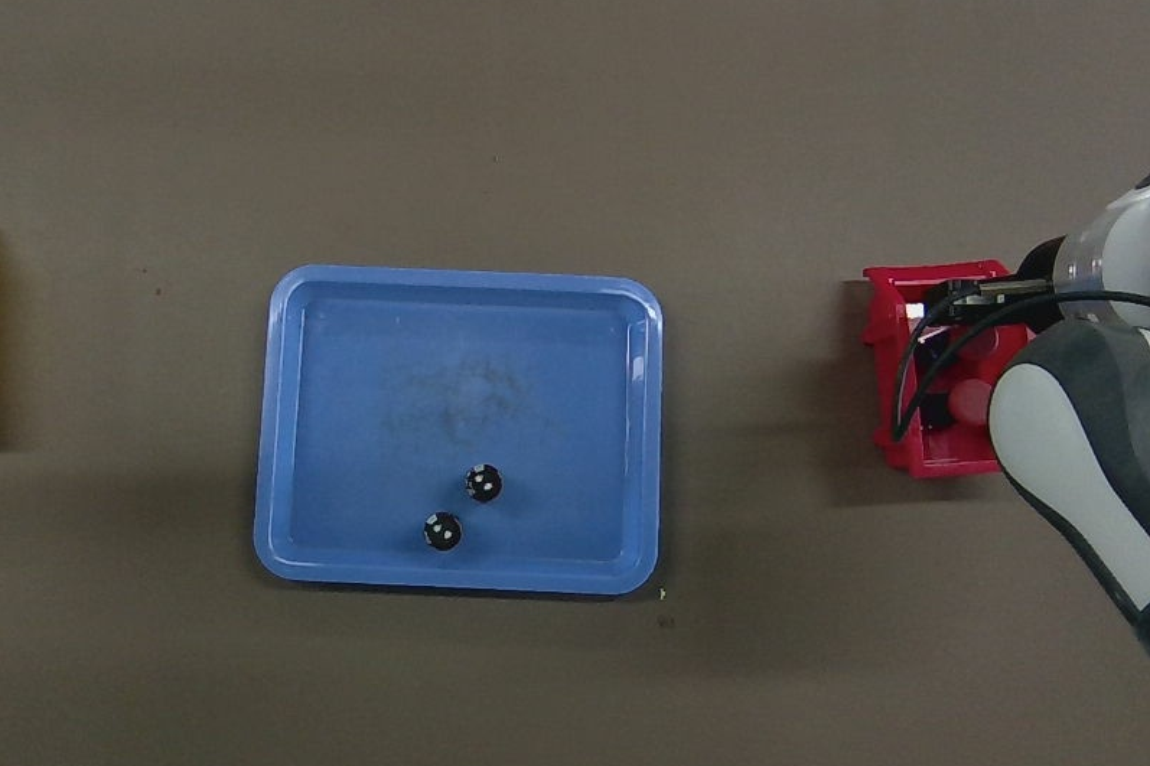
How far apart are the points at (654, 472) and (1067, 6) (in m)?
0.572
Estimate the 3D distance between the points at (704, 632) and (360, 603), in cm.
29.3
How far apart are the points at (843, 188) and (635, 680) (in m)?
0.467
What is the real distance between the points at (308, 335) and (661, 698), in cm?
42.9
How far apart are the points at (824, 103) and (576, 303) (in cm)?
29.2
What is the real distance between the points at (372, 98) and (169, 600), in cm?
47.3
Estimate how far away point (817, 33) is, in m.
0.891
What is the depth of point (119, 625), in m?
0.837
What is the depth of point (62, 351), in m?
0.854
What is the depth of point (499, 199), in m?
0.879
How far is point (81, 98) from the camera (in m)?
0.883
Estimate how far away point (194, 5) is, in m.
0.892
